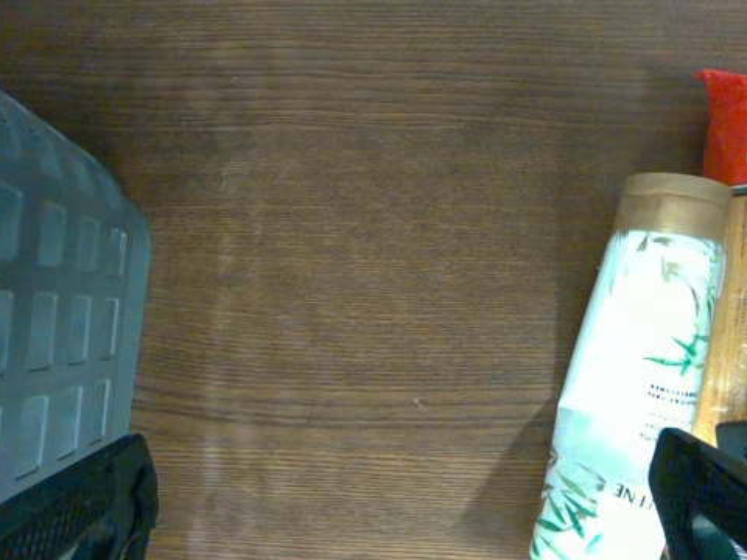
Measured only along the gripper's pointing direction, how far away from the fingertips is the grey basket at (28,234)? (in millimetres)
~88 millimetres.
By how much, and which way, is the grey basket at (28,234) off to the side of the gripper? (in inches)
5.0 inches to the left.
